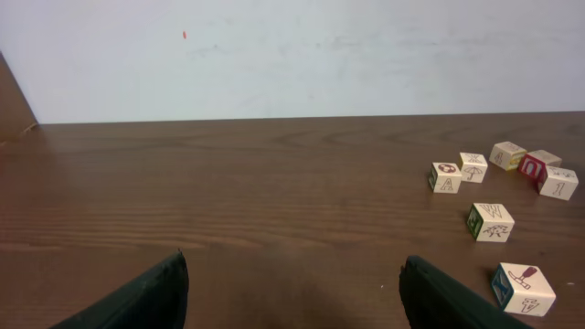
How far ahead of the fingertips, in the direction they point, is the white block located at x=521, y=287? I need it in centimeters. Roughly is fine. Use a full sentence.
The along-axis distance from the fingertips to the white block located at x=521, y=287 works out to 10 centimeters.

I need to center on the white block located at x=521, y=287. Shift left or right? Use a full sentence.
The white block located at x=521, y=287 is positioned to the gripper's right.

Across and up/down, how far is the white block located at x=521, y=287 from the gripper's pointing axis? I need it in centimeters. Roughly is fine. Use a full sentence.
The in-plane displacement from the gripper axis to the white block located at x=521, y=287 amounts to 18 centimeters to the right and 12 centimeters down.

